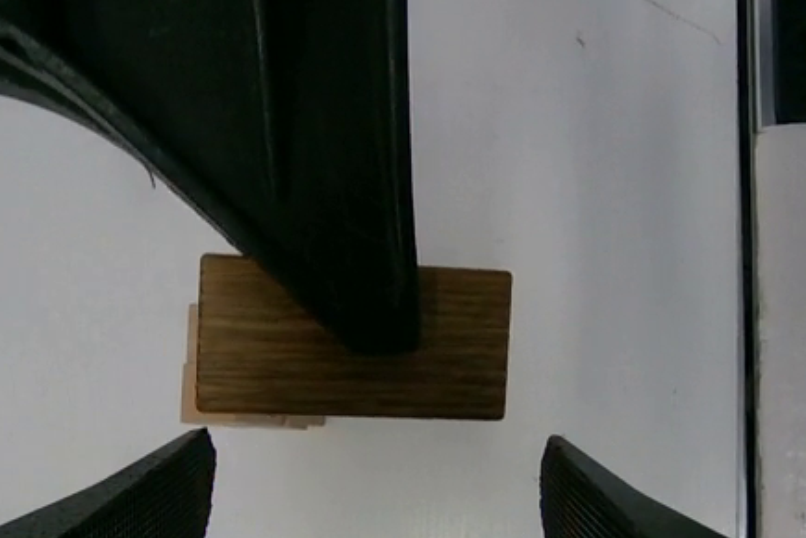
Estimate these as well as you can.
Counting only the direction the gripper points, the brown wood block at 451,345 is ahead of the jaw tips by 0.9 centimetres.
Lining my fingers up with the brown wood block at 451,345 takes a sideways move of 1.5 centimetres to the right.
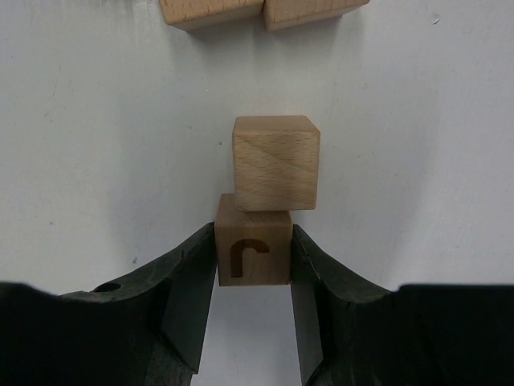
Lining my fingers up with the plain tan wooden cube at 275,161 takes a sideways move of 0.9 centimetres to the right.
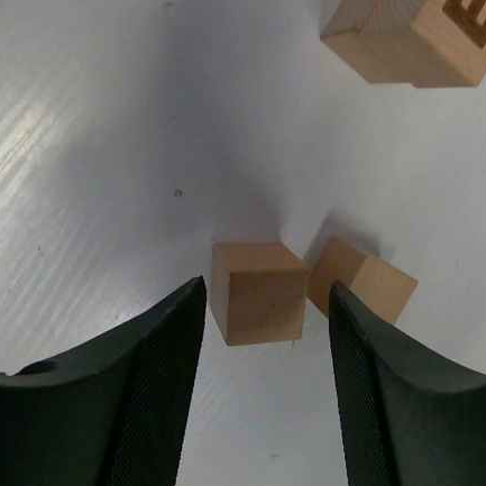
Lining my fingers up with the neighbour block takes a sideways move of 3.8 centimetres to the right.
